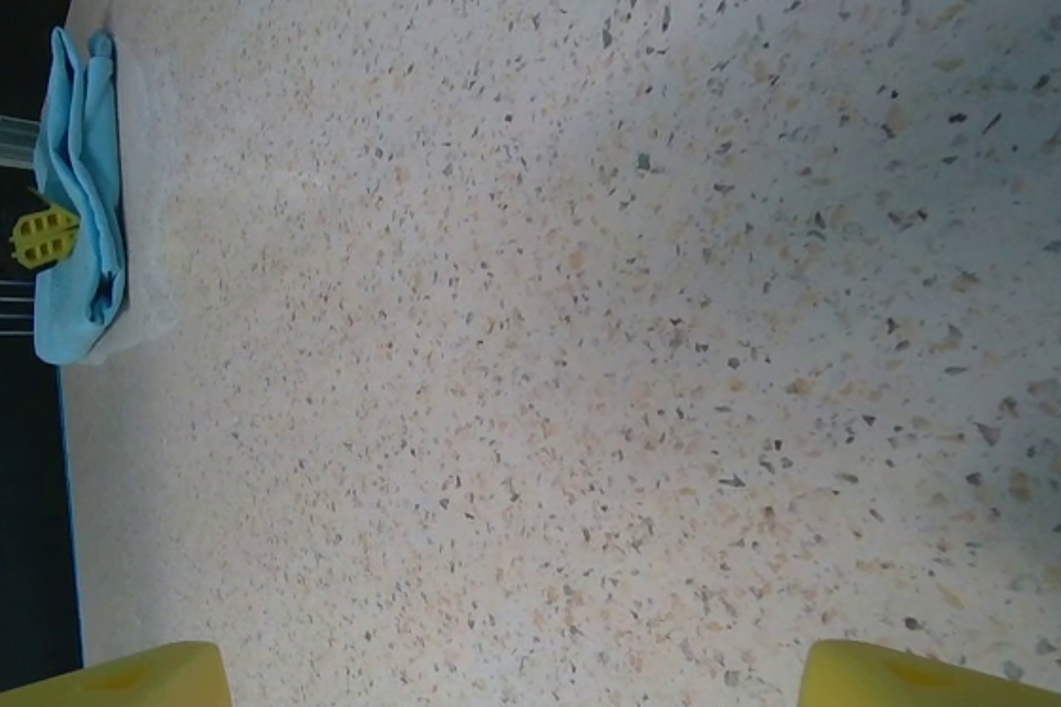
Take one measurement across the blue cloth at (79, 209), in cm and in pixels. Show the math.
Real size ≈ 20.9 cm
Edges: (79, 54), (79, 359)
Size in pixels = 359 − 54 = 305 px
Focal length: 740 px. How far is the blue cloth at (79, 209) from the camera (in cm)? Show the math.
Depth = focal length × real size / size in pixels = 740 × 20.9 / 305 = 50.7 cm
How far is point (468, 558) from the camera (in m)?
0.208
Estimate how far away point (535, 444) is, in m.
0.185
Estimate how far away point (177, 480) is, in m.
0.427
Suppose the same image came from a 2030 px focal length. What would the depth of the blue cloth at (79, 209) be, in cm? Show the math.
Depth = focal length × real size / size in pixels = 2030 × 20.9 / 305 = 139.1 cm
